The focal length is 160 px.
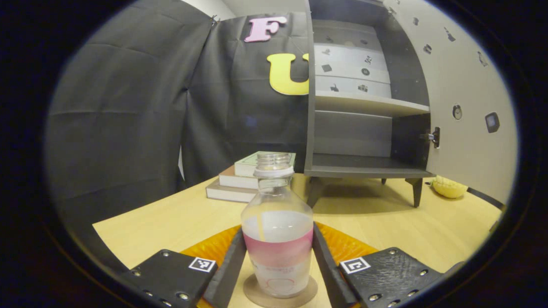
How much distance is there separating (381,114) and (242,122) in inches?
27.63

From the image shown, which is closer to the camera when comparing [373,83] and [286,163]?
[286,163]

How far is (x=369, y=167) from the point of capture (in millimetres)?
404

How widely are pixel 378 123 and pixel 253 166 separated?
55.3 centimetres

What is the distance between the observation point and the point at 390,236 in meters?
0.254

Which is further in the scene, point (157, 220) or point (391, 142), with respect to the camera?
point (391, 142)

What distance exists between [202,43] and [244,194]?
4.057 feet

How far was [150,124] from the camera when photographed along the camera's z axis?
2.145 ft

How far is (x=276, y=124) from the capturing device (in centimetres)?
83.6

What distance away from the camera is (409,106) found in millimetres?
302

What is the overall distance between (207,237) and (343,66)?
86.3cm

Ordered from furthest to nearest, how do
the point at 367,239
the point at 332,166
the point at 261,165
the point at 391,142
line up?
the point at 391,142, the point at 332,166, the point at 367,239, the point at 261,165

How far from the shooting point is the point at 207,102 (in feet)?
2.861

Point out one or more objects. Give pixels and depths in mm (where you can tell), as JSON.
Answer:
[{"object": "round coaster", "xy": [280, 301]}, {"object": "bottle", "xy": [277, 236], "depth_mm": 102}, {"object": "cabinet", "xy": [361, 102], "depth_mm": 367}, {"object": "bench", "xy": [171, 221], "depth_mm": 312}]

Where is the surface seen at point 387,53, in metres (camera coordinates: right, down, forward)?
(0.547, -0.546, 0.466)

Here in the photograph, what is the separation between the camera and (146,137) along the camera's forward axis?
64.3 centimetres

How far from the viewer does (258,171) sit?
0.383 feet

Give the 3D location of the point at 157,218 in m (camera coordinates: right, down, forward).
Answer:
(-0.312, 0.197, 0.308)
